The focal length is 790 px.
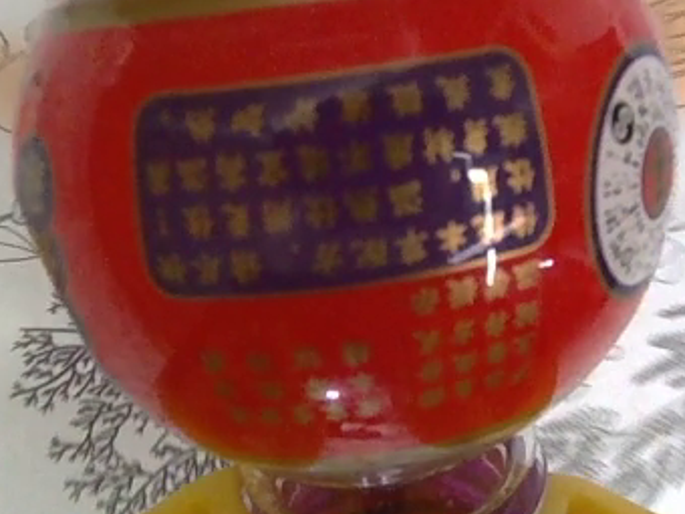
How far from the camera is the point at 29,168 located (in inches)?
2.48

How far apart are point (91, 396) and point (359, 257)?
0.092m

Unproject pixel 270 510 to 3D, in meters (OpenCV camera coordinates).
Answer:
(-0.007, 0.024, 0.077)

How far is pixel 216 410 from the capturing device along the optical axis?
2.30 inches

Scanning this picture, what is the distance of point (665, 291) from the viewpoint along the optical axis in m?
0.149

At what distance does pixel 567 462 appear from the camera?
148 millimetres

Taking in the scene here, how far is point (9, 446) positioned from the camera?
129mm

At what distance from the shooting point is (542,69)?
0.055 metres

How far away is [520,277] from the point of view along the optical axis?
5.5cm

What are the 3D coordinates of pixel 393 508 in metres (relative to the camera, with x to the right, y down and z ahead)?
(0.005, 0.023, 0.072)

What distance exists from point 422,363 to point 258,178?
1.7cm

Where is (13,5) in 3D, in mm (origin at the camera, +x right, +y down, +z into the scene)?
(-51, -39, 123)

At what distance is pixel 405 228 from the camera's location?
5.2 centimetres

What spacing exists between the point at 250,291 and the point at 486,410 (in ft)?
0.064

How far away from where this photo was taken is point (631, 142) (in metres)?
0.059

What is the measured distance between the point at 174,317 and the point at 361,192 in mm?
16
